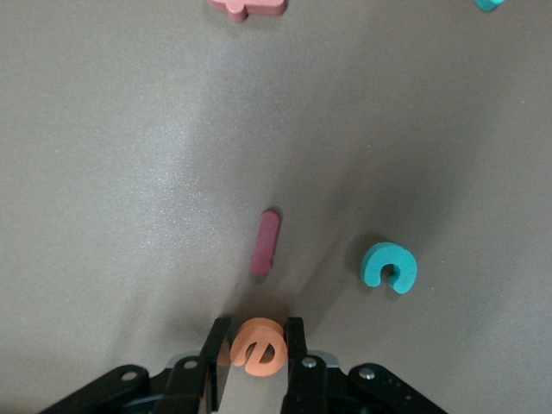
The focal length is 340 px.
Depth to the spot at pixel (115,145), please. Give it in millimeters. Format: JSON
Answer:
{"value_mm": 144}
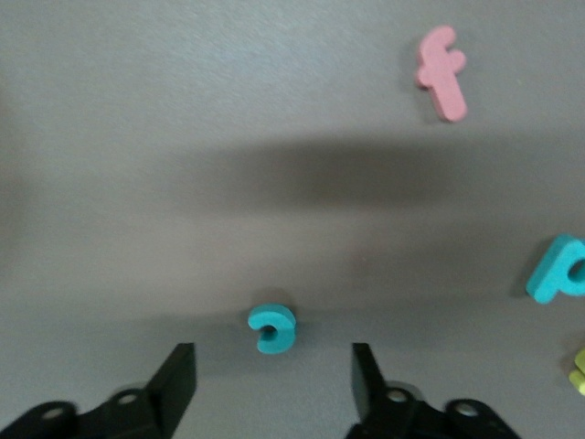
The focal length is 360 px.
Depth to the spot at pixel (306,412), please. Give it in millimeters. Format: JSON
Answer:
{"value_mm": 193}
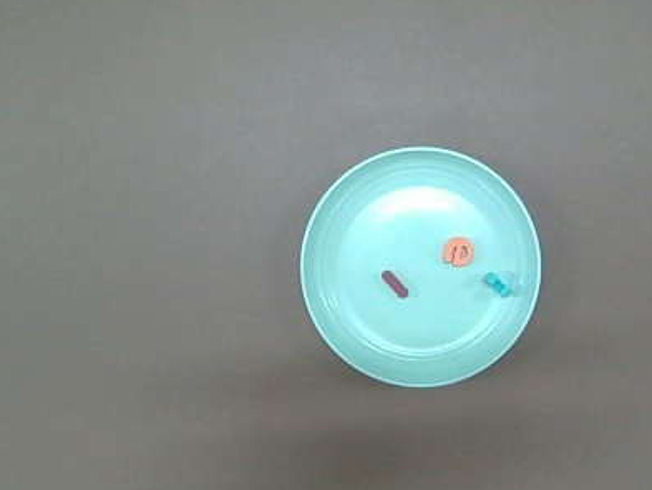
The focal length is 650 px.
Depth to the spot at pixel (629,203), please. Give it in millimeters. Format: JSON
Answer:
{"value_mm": 525}
